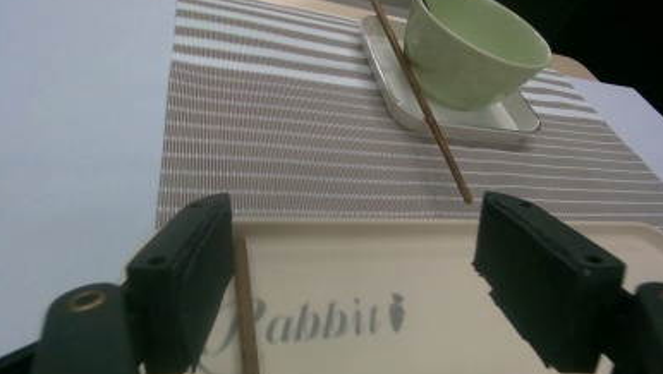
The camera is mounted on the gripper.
(1) Could you figure out which of the chopstick at [248, 323] and pixel [117, 81] is farther away?
Solution: Farther: pixel [117, 81]
(2) i need the depth for pixel [560, 258]
In mm, please.
Solution: 71 millimeters, roughly.
(3) Depth to pixel [57, 203], please. In mm, please.
Solution: It's about 169 millimeters away.
(4) Which is nearer in depth, pixel [368, 141] or pixel [236, 316]?
Solution: Closer: pixel [236, 316]
(5) Farther one, pixel [547, 347] or pixel [483, 91]?
Solution: It's pixel [483, 91].
(6) Estimate the real-world distance between the chopstick at [248, 323] and pixel [117, 81]. In mm, please.
Solution: approx 175 millimeters
(7) Can you estimate how far pixel [368, 141] is from pixel [236, 316]? In mm, please.
Solution: Looks like 158 millimeters.
(8) What's the distance between pixel [57, 203] and pixel [483, 91]? In mm, please.
Solution: Looks like 288 millimeters.
